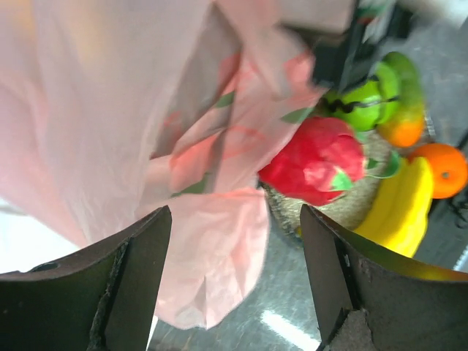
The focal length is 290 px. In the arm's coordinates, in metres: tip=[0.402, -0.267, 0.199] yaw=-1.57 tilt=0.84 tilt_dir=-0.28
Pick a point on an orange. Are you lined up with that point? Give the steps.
Orange: at (447, 161)
Spot straight below the gripper: (192, 183)
Error right in the image ~ 0.327 m
Error up in the image ~ 0.020 m
Image right, in the arm's axes = (cos(yaw), sin(yaw)) = (cos(-1.57), sin(-1.57)) = (0.001, -1.000)
Image up, in the arm's axes = (-sin(yaw), cos(yaw)) = (1.000, 0.001)
Move = error right * image right + error up * image up = 0.327 * (0.001, -1.000) + 0.020 * (1.000, 0.001) = (0.020, -0.327) m
New position = tip + move = (0.402, -0.267) + (0.020, -0.327) = (0.422, -0.594) m
Distance to move = sqrt(0.020**2 + (-0.327)**2) = 0.328 m
Lined up (within 0.02 m)? 0.328 >= 0.02, so no
